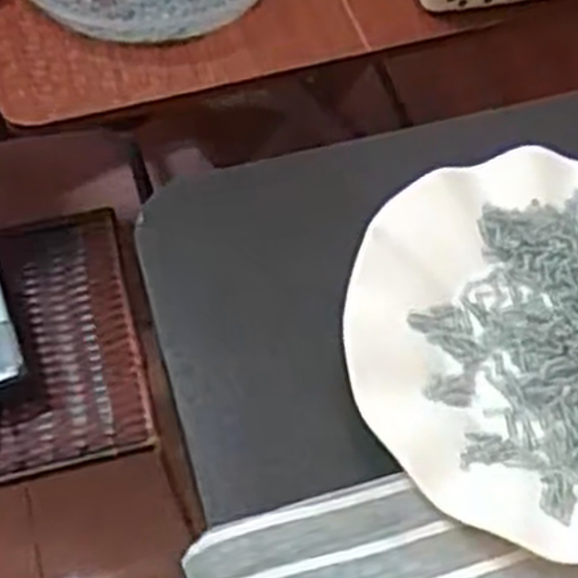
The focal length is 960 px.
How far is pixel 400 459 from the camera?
0.370m

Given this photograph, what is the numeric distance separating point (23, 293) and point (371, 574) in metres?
0.634

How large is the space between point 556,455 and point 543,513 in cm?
2.8

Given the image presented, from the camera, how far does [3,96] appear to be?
772mm

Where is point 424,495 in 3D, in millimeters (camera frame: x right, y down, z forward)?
(52, 79, 366)

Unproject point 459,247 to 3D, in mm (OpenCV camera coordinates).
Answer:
(76, -18, 422)

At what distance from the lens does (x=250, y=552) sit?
0.367 metres

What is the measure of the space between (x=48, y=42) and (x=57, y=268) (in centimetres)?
22.8

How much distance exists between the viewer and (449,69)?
0.850 metres

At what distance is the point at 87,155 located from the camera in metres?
1.280

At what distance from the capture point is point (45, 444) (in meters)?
0.845

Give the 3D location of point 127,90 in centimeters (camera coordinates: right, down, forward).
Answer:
(-12.5, -15.6, 77.3)

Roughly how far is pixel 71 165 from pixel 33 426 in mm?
524

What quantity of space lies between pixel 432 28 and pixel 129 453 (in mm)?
445

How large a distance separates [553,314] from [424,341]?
58 mm

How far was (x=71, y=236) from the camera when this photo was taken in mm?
943

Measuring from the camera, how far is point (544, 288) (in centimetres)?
41.8

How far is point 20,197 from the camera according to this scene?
130.9cm
